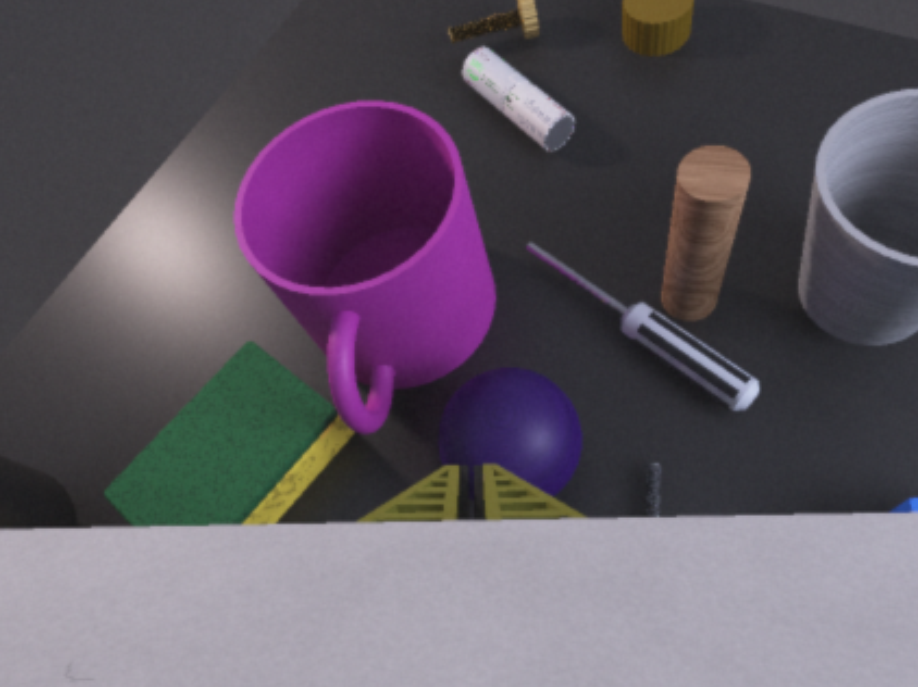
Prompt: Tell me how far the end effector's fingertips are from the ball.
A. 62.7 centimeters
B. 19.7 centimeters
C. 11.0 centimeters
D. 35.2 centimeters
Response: C

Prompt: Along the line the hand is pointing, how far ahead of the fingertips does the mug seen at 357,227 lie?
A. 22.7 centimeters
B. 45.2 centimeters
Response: A

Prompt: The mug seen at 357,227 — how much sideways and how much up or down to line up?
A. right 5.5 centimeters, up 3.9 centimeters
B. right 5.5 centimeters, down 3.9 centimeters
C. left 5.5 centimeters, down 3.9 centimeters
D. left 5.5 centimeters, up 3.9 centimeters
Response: D

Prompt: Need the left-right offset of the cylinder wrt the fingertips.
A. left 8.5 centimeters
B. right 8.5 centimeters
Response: B

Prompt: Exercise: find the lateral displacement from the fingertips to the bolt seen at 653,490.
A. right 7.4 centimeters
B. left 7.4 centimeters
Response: A

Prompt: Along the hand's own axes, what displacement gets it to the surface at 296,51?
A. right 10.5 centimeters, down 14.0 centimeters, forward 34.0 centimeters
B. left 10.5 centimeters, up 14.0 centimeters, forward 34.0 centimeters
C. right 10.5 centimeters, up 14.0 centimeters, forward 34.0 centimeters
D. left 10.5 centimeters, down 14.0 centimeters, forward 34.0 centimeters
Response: B

